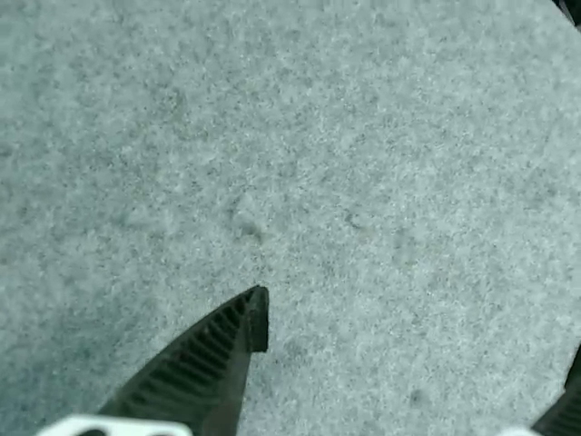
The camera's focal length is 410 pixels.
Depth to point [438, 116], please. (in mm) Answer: About 237 mm
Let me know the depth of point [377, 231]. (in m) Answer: About 0.207 m
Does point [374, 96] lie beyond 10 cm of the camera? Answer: Yes
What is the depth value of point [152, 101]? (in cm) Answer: About 19.5 cm
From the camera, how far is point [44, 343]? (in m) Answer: About 0.157 m
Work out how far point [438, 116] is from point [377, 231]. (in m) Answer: About 0.083 m
